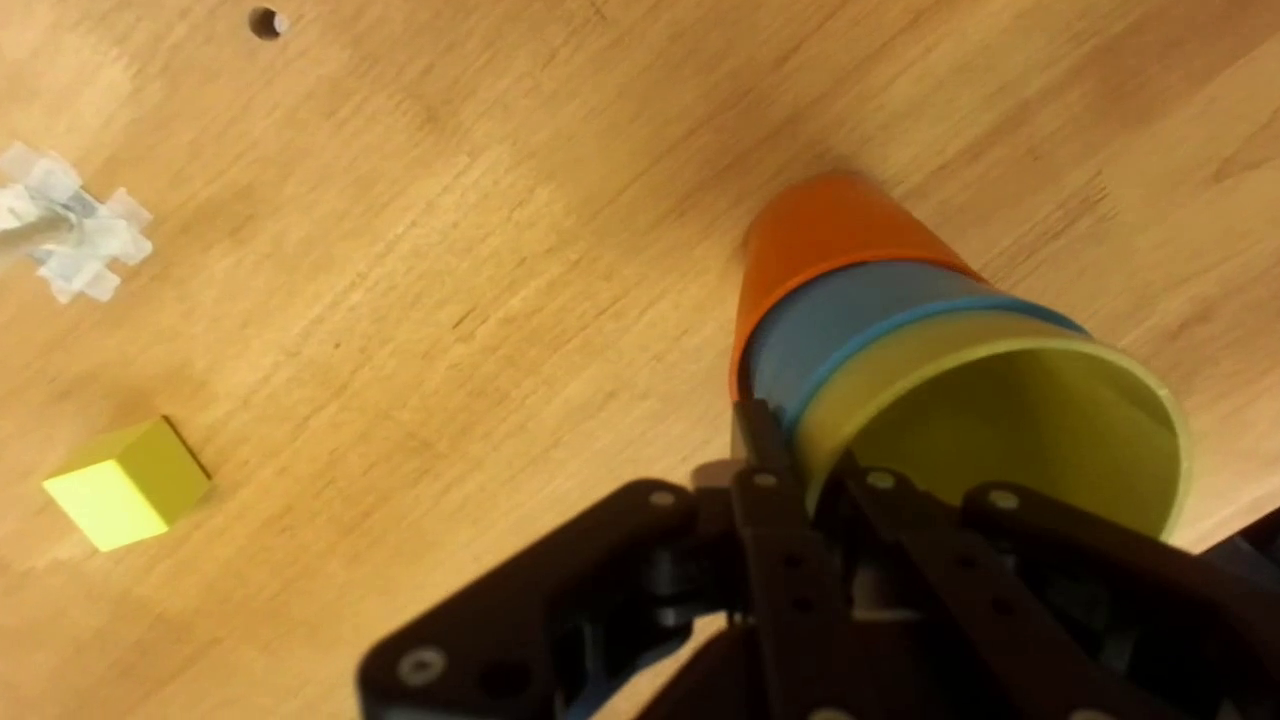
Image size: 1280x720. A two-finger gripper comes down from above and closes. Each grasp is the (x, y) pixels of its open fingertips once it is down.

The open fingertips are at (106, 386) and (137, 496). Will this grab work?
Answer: No

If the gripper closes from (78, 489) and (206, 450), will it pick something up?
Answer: Yes

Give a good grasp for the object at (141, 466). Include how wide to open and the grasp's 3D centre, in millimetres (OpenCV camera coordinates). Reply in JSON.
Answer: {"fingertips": [[121, 383], [150, 544]], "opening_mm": 75, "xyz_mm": [-194, 40, 281]}

